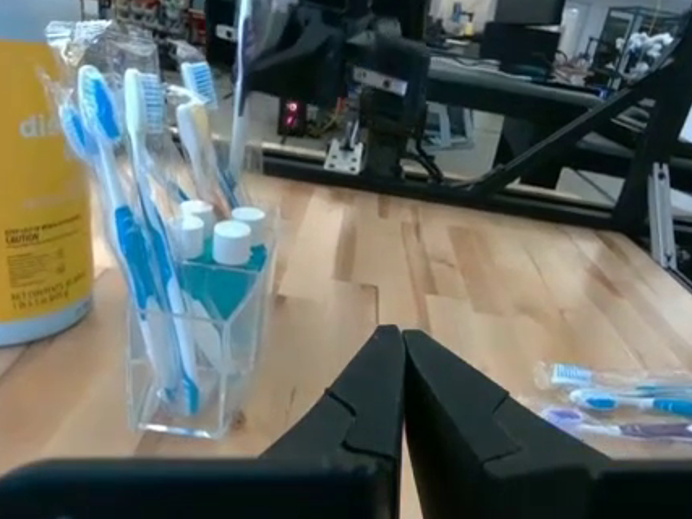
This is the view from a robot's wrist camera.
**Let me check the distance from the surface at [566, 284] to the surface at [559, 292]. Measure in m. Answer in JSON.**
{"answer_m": 0.028}

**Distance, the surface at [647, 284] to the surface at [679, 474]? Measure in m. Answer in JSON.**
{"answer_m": 0.631}

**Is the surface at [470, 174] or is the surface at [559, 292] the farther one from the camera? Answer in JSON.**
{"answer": "surface at [470, 174]"}

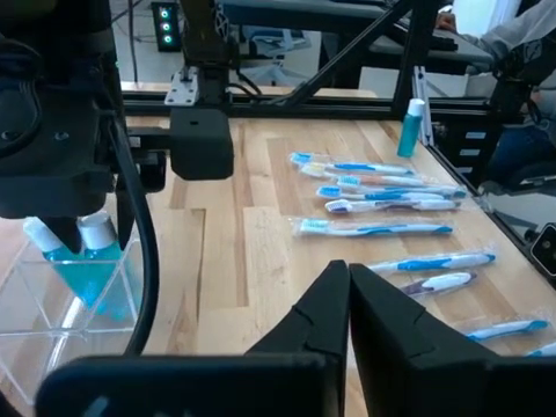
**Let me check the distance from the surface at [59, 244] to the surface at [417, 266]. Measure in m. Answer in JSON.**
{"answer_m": 0.325}

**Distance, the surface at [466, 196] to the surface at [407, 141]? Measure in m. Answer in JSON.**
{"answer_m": 0.141}

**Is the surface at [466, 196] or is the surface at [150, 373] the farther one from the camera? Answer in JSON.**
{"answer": "surface at [466, 196]"}

